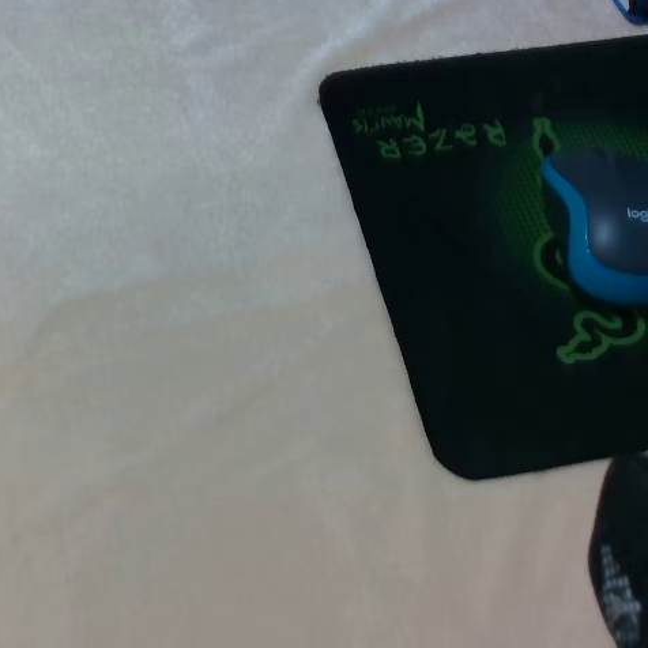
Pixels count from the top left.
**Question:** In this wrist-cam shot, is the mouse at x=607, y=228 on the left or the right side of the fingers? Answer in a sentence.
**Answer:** In this image, the mouse at x=607, y=228 sits on the gripper's right.

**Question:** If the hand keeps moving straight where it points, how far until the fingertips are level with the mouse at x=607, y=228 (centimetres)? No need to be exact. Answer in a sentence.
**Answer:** The forward distance from the fingertips along the tool axis to the mouse at x=607, y=228 is 27 centimetres.

